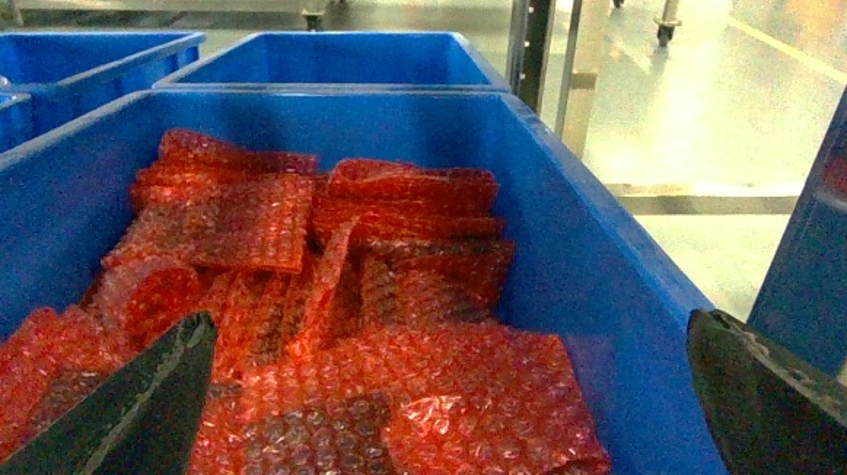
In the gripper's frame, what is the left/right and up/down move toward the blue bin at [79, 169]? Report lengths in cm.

23.7 centimeters left; 11.7 centimeters down

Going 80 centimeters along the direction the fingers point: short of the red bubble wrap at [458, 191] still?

nope

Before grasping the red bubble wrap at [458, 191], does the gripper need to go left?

nope

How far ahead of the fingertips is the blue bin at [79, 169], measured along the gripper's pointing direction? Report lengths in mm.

around 292 millimeters

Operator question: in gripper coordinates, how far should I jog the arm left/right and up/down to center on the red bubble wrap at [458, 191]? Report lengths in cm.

3.8 centimeters right; 15.8 centimeters down

